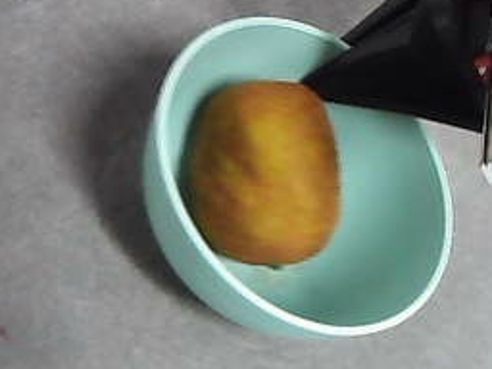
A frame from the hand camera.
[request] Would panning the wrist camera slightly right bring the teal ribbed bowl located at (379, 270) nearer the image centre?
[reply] yes
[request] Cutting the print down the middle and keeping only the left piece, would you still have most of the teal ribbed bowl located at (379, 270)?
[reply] no
